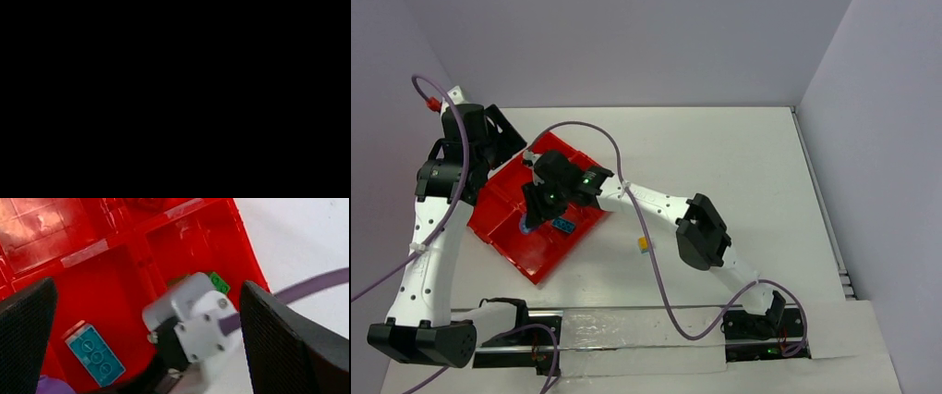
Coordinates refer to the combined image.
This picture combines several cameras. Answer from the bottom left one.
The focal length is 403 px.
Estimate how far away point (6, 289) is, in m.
0.342
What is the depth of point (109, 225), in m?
0.394
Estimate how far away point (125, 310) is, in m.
0.454
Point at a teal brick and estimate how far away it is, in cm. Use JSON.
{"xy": [94, 354], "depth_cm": 42.0}
